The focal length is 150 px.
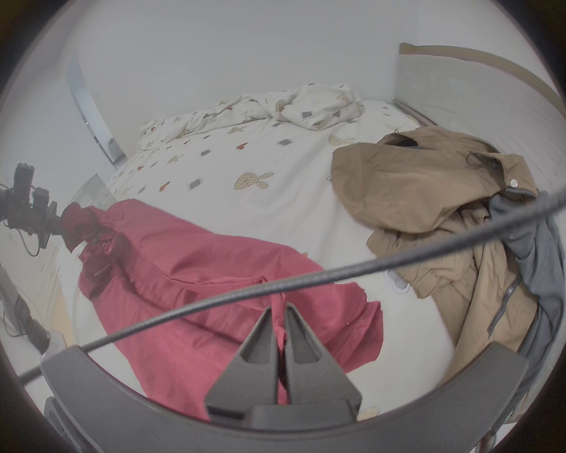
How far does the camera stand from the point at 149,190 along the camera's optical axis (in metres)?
0.394

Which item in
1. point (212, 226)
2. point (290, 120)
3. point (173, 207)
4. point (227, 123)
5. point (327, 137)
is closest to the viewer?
point (212, 226)

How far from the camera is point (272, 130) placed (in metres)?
0.477

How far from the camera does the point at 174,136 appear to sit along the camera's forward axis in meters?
0.713

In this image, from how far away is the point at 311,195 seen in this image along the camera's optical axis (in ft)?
0.833

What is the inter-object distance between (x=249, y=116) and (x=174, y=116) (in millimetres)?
781

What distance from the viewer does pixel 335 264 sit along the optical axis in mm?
179

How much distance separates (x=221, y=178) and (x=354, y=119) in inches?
20.28

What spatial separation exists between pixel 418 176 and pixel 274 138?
40.3 centimetres

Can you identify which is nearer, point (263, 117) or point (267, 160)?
point (267, 160)

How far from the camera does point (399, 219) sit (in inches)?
6.06

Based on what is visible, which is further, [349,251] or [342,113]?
[342,113]

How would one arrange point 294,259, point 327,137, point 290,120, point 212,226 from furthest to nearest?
point 290,120
point 327,137
point 212,226
point 294,259

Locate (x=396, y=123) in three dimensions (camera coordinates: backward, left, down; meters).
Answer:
(-0.437, -0.447, -0.406)

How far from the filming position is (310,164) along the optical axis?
311mm

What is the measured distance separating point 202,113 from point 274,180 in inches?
29.69

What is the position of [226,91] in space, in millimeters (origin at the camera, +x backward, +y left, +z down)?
(-788, 376, -921)

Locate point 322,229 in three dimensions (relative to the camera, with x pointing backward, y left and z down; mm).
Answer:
(-212, -57, 3)

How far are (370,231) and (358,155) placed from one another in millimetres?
121

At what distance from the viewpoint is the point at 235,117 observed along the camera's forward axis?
61.4 cm

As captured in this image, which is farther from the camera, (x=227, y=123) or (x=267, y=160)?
(x=227, y=123)

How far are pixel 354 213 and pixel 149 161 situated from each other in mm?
942

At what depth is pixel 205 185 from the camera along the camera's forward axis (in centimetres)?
33.5
